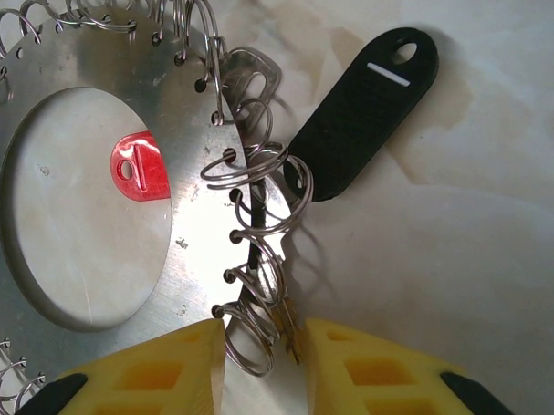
### Which way should you move, and how far in each direction, so you point directly at the black plastic tag @ (362, 114)? Use millimeters.
25 right / 53 up

### how far ahead of the gripper tips is the black plastic tag @ (362, 114) along its axis
Use millimeters.
21

